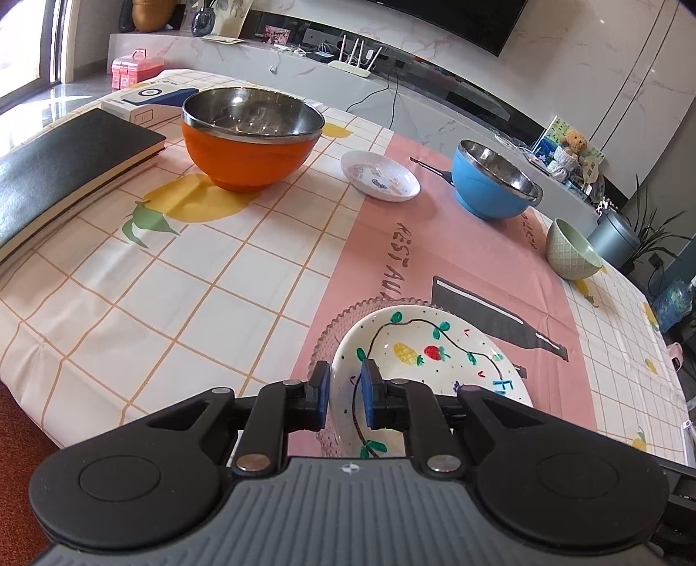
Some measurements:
The depth of the blue steel-lined bowl at (493, 183) is 330 millimetres.
The white box at (143, 102) and the tablecloth at (195, 283) differ in depth, and the closer of them is the tablecloth.
Measured from the camera, the small white dish at (380, 174) is 364 millimetres away.
Going straight from the green ceramic bowl at (570, 254) to the router at (350, 68) covers 1357 millimetres.
Between the router at (350, 68) and the green ceramic bowl at (570, 254), the one more in the foreground is the green ceramic bowl.
